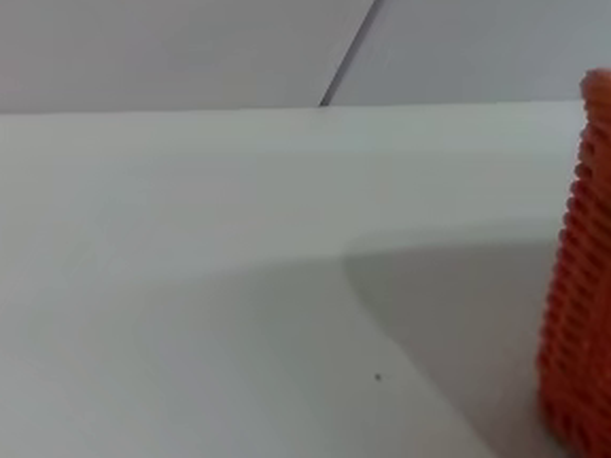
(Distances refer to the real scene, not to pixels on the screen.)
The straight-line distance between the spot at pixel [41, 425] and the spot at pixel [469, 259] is 19.8 centimeters.
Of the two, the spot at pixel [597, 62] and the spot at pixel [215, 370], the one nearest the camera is the spot at pixel [215, 370].
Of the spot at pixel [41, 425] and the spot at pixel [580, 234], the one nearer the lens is the spot at pixel [41, 425].
